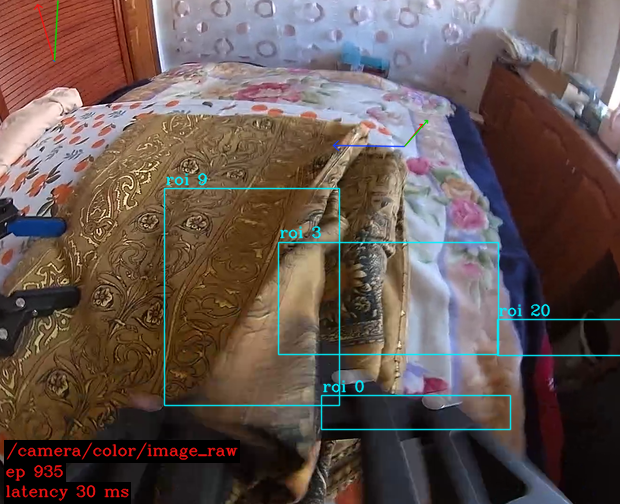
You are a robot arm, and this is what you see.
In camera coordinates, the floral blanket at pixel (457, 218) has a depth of 0.61 m.
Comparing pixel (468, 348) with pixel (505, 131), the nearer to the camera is pixel (468, 348).
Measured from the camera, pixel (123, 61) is 0.91 m away.
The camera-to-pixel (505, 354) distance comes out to 0.40 m.
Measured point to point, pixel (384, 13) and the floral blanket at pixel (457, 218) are 1.57 m apart.
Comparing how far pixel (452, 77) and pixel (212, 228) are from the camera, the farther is pixel (452, 77).
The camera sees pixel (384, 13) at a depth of 1.32 m.
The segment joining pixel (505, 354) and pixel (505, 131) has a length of 1.46 m.
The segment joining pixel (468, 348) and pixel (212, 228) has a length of 0.44 m.
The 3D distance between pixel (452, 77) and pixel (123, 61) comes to 1.90 m.
